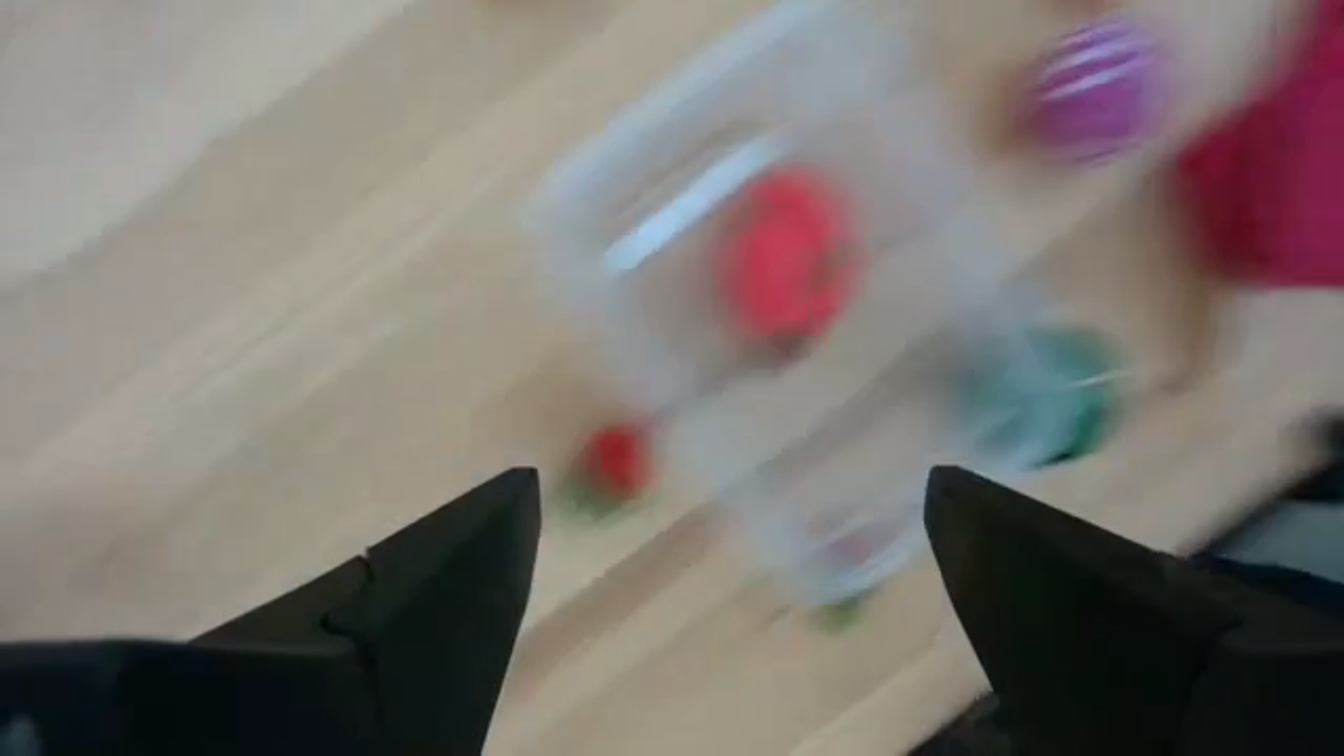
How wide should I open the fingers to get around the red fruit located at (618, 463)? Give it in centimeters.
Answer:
2.9 cm.
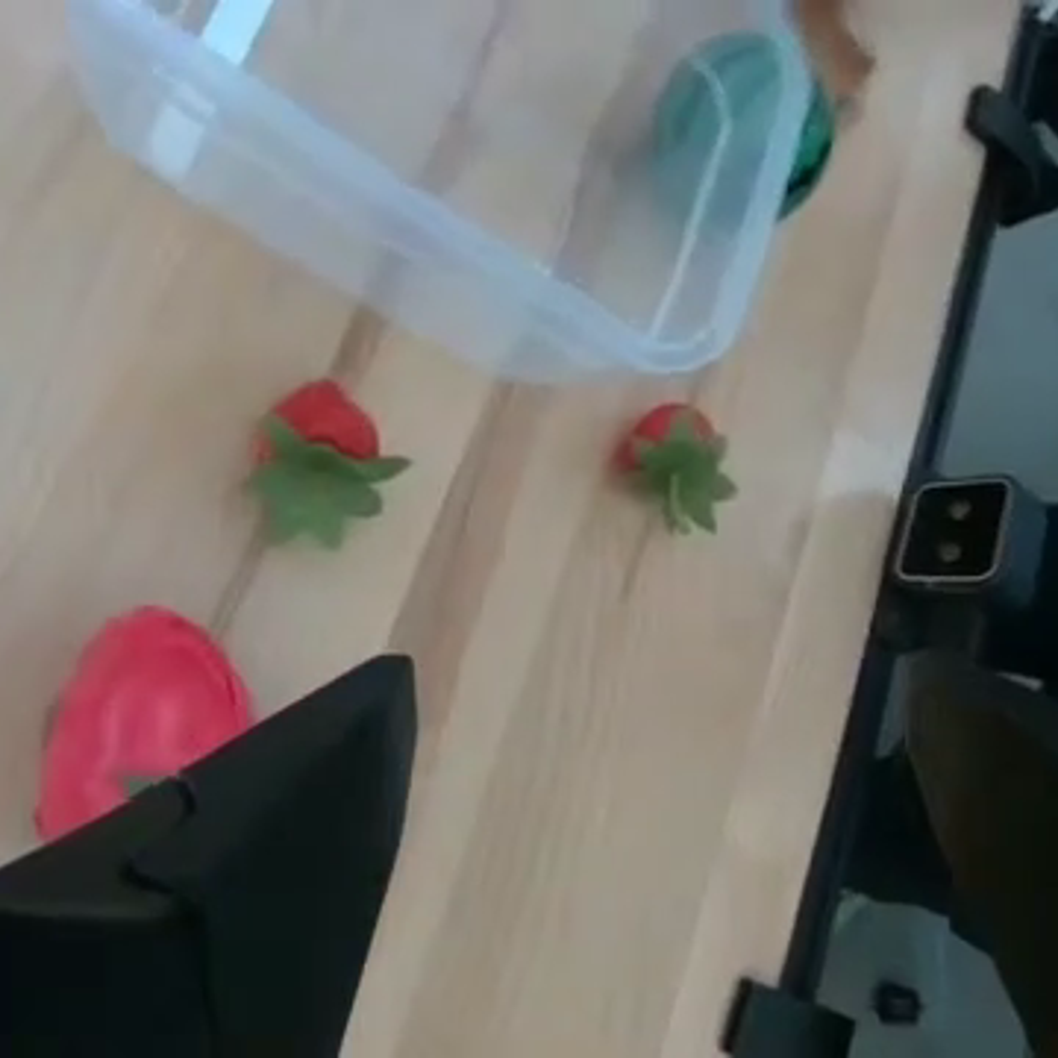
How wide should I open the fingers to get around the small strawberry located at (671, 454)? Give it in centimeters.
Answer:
3.6 cm.
